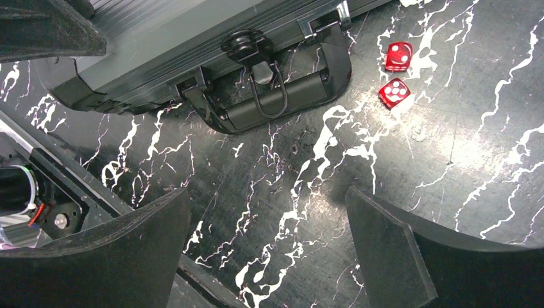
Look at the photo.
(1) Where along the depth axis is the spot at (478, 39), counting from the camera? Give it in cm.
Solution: 20.6 cm
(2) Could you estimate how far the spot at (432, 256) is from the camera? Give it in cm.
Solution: 7.1 cm
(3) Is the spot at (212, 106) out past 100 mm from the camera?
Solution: Yes
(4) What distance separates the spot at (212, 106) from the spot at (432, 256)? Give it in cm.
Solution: 21.2 cm
